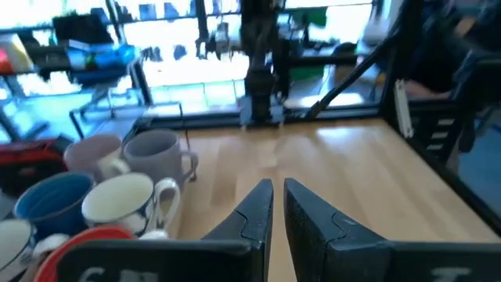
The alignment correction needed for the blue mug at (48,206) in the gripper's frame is 28.8 centimeters to the left and 14.1 centimeters down.
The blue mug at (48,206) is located 37.4 centimeters from the end effector's fingertips.
